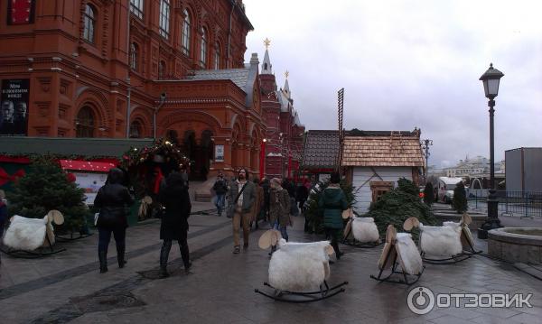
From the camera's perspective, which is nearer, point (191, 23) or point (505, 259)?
point (505, 259)

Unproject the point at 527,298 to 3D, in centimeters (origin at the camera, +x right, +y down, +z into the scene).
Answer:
(349, 186, 595)

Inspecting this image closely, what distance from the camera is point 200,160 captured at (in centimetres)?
3325

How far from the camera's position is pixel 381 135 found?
49.0 feet

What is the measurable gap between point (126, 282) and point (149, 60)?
23.3 metres

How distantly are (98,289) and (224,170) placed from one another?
21182mm

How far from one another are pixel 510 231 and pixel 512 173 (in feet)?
87.6

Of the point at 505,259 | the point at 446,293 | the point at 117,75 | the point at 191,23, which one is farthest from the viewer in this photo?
the point at 191,23

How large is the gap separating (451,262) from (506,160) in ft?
97.1

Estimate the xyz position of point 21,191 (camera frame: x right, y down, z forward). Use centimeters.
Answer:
(-552, 66, 964)

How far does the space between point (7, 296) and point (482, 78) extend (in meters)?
11.9

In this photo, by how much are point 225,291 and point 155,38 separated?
25.0 meters

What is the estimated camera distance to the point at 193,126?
28.0 m

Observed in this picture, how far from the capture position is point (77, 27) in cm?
2064

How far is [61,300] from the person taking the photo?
18.4ft

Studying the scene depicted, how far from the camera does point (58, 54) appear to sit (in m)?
19.1

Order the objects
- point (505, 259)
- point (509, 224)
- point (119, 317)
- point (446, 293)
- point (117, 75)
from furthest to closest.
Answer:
point (117, 75)
point (509, 224)
point (505, 259)
point (446, 293)
point (119, 317)

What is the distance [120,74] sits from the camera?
938 inches

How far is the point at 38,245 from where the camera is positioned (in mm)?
8203

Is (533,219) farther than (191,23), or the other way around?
(191,23)

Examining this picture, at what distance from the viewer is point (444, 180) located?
4231 cm

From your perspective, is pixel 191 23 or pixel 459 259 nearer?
pixel 459 259

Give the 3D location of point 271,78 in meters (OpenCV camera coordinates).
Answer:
(0.07, -13.30, 69.81)
